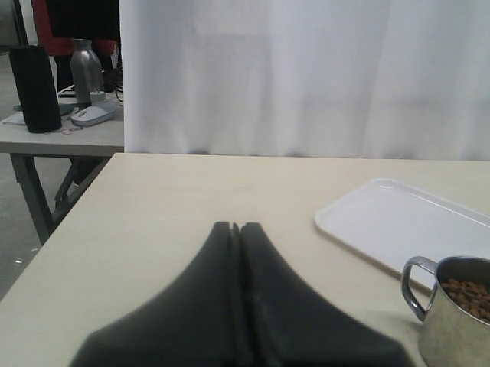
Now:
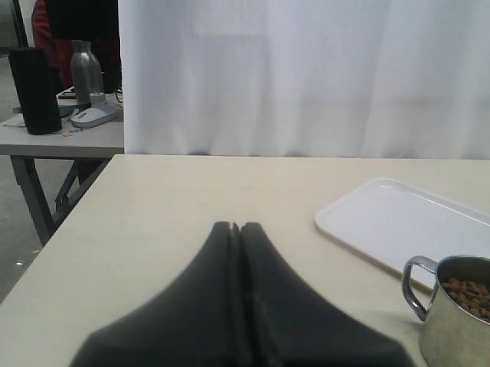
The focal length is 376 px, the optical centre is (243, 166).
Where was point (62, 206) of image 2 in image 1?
[61, 205]
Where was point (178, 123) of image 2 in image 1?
[178, 122]
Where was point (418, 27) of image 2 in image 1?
[419, 28]
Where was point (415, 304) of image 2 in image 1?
[414, 305]
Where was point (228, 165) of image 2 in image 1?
[228, 165]
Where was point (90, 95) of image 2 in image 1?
[90, 93]
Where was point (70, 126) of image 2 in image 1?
[70, 124]
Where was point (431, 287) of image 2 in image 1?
[430, 287]
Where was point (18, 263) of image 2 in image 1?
[17, 261]
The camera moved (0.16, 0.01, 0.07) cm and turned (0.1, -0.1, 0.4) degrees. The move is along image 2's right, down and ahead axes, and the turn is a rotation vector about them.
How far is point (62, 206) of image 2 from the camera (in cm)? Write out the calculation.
Same point in image 1: (61, 205)
Lens distortion: small
Without the rotation = (61, 205) rotated by (-0.1, 0.1, -0.4) degrees = (62, 207)
Shift in y = 207 - 206 = 1 px, too small to triangulate
Depth ≈ 109.1 cm
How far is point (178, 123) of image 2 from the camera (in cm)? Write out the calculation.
Same point in image 1: (178, 122)
Lens distortion: small
Without the rotation = (178, 122) rotated by (-0.1, 0.1, -0.4) degrees = (178, 123)
Shift in x = 178 - 178 = 0 px, too small to triangulate
Depth ≈ 70.9 cm
